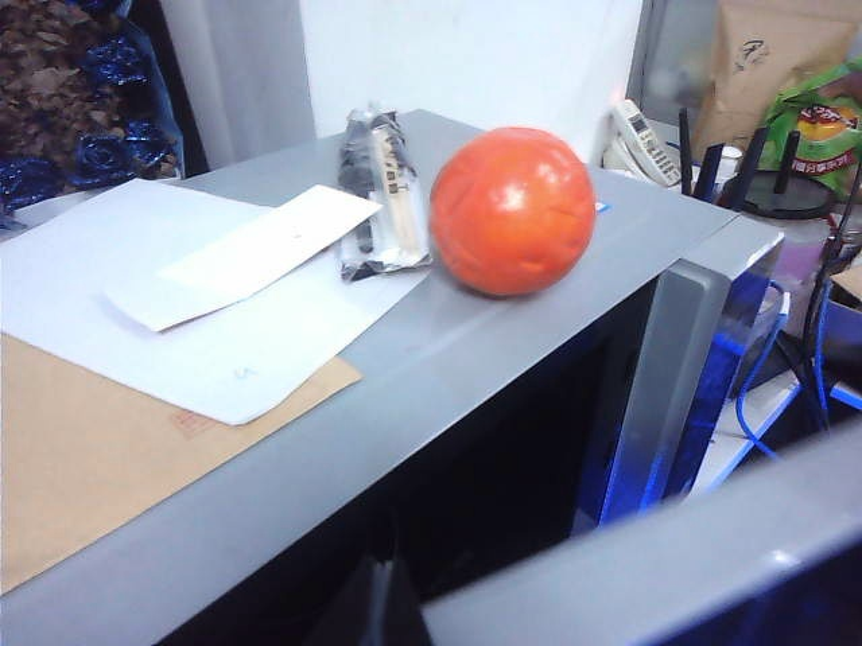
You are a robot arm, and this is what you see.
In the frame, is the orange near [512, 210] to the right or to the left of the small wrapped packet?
right

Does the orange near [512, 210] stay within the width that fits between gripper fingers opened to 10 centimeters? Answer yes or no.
Yes.

